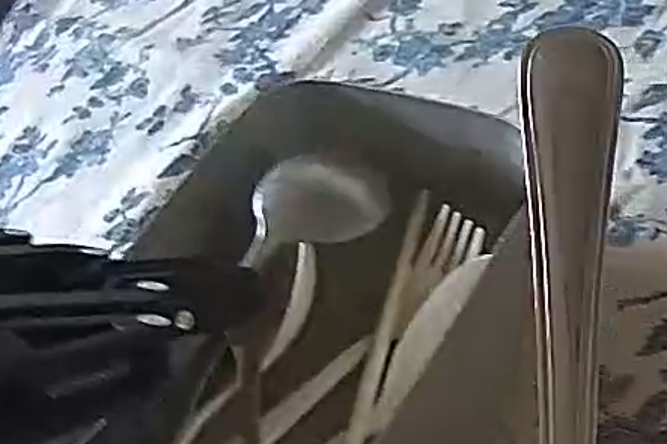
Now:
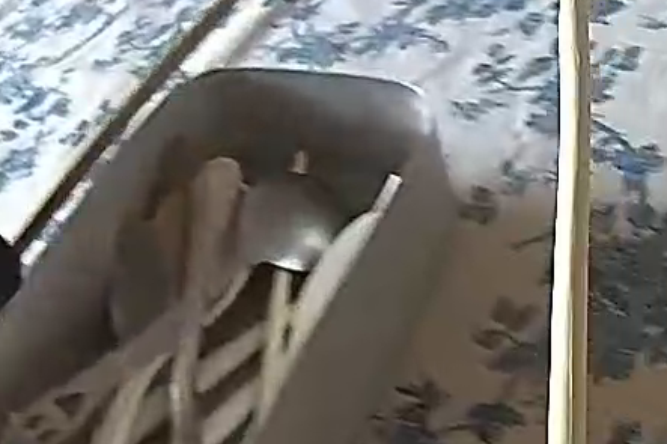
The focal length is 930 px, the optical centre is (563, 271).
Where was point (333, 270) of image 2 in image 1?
[433, 326]
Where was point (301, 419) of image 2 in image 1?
out of view
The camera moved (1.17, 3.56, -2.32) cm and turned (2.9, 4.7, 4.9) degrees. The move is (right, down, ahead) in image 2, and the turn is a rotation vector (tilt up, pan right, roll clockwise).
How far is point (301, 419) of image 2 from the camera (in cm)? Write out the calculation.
Match in image 1: out of view, so can't triangulate
Depth ≈ 25.1 cm
